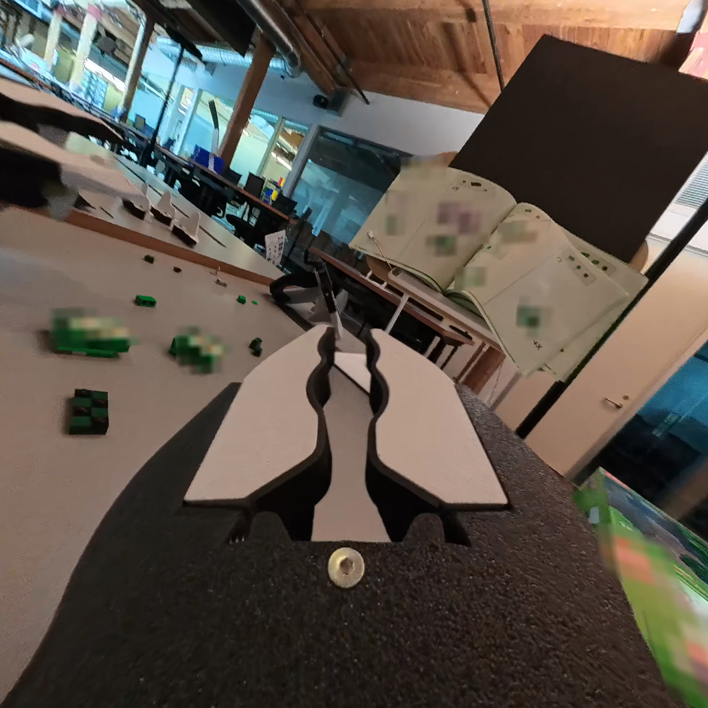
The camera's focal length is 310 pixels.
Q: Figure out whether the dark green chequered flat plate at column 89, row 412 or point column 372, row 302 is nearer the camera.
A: the dark green chequered flat plate at column 89, row 412
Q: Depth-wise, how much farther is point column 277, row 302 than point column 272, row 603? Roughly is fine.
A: 58 cm
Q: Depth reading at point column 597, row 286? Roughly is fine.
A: 41 cm
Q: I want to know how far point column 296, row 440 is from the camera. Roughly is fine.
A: 8 cm
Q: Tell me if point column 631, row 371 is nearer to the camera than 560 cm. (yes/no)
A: yes
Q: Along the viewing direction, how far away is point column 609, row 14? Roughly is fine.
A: 216 cm
